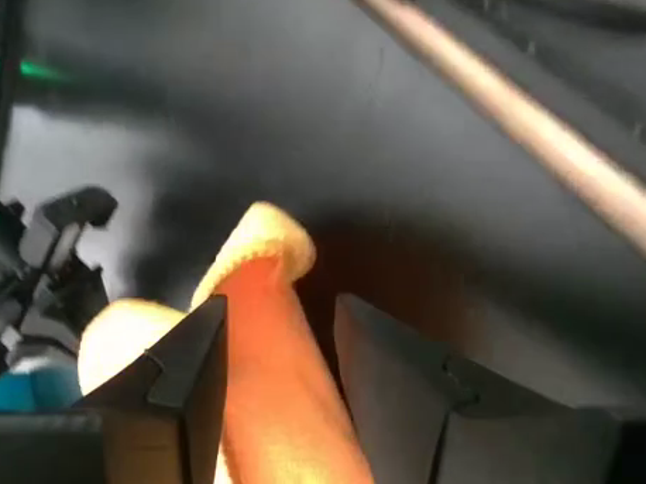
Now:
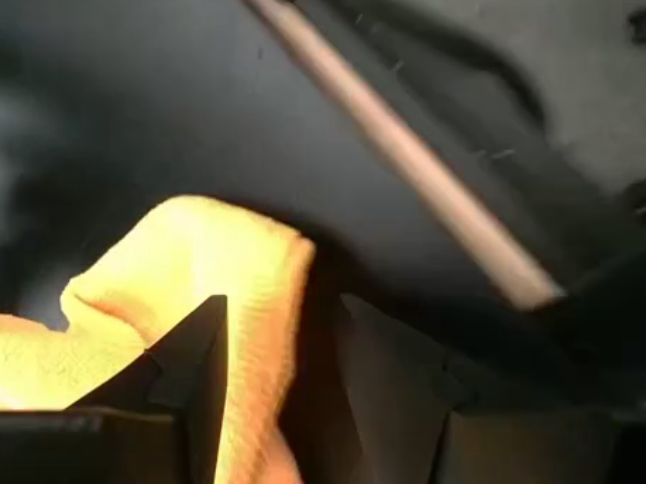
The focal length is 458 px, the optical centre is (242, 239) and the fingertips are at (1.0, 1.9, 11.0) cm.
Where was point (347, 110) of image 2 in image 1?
[472, 98]
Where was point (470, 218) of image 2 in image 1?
[622, 195]
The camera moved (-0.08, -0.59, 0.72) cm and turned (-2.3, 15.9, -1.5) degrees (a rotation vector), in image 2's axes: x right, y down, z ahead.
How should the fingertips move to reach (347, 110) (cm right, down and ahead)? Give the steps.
Match in image 1: (472, 98)
Lens distortion: small, but the parallax is too slight for a reliable depth
Depth by eye ≈ 11.6 cm
Right of the camera = (x − centre x) × depth ÷ focal length = (347 − 242) × 11.6 ÷ 458 = 2.7 cm
Down from the camera = (y − centre y) × depth ÷ focal length = (110 − 239) × 11.6 ÷ 458 = -3.3 cm
Offset = (right, down, depth) − fingertips = (2.7, -3.3, 11.6) − (1.0, 1.9, 11.0) = (1.7, -5.2, 0.6) cm
Between the fingers? no
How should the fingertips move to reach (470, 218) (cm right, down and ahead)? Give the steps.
Match in image 1: (622, 195)
Lens distortion: small
Corrected for the turn = (622, 195) rotated by (2.3, -15.9, 1.5) degrees = (446, 192)
Parallax in y = 192 − 218 = -26 px
Pixels from centre = 192 − 239 = -47 px
Depth = (focal length × move down − pixels from centre × move ahead) ÷ parallax = (458 × (-0.59) − (-47) × 0.72) ÷ (-26) = (-270.22 − (-33.84)) ÷ (-26) = -236.38 ÷ (-26) = 9.1 cm
Right of the camera = (x − centre x) × depth ÷ focal length = (470 − 242) × 9.1 ÷ 458 = 4.5 cm
Down from the camera = (y − centre y) × depth ÷ focal length = (218 − 239) × 9.1 ÷ 458 = -0.4 cm
Offset = (right, down, depth) − fingertips = (4.5, -0.4, 9.1) − (1.0, 1.9, 11.0) = (3.5, -2.3, -1.9) cm
Between the fingers? no
